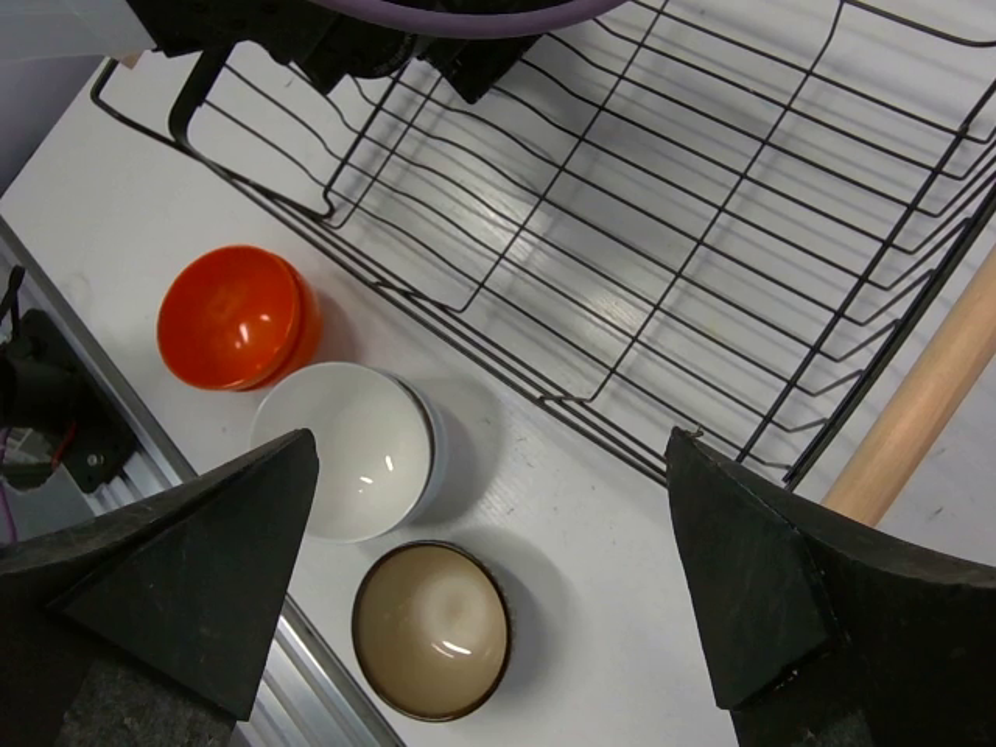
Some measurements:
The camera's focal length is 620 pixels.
> How far is the wooden rod handle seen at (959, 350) laterally from where the fingertips are?
1) 159 millimeters right 2) 159 millimeters left
1
> Tell me how much farther the gripper must advance to line up with the wooden rod handle.
1) 58 millimeters 2) 117 millimeters
1
